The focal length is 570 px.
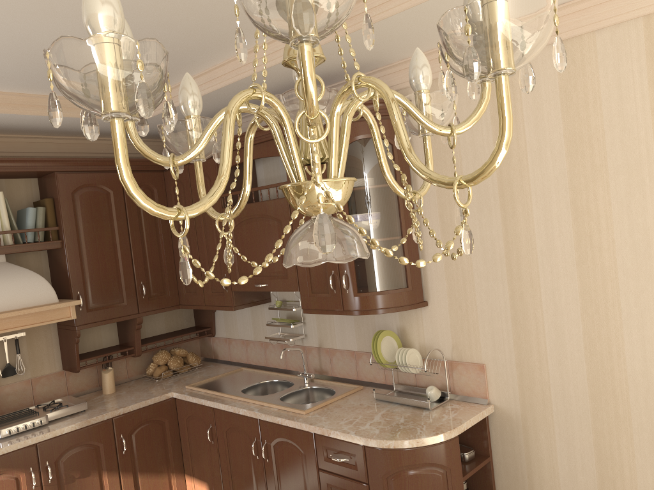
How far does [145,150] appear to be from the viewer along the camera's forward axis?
2.09 feet

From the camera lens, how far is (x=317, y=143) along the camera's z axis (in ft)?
1.99

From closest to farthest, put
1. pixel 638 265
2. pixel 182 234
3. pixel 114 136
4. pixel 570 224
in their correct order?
pixel 114 136, pixel 182 234, pixel 638 265, pixel 570 224

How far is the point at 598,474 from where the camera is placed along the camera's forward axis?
2334 mm

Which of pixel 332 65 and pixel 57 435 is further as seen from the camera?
pixel 57 435

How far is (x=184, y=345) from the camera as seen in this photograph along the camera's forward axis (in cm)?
421

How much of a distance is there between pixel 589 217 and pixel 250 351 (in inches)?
94.8

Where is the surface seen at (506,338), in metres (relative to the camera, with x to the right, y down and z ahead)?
(0.81, 0.42, 2.55)

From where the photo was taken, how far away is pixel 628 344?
7.23 ft

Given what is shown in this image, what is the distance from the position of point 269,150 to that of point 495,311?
4.75 ft

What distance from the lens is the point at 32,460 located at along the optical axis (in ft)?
9.45

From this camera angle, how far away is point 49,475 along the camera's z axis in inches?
114

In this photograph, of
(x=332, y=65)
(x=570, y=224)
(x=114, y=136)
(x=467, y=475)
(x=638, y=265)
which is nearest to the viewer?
(x=114, y=136)

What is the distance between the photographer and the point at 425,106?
30.1 inches

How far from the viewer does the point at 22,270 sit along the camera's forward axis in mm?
3198

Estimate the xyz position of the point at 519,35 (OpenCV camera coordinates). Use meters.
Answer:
(0.15, -0.16, 0.44)

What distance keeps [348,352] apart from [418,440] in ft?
3.15

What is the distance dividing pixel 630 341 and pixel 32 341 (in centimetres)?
325

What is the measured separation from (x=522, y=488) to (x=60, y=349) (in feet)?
9.18

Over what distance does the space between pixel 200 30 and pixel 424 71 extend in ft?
5.84

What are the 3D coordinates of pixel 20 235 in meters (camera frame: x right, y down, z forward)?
(-1.76, -0.05, 3.25)

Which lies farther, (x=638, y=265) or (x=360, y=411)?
(x=360, y=411)

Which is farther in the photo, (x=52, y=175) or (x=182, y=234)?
(x=52, y=175)
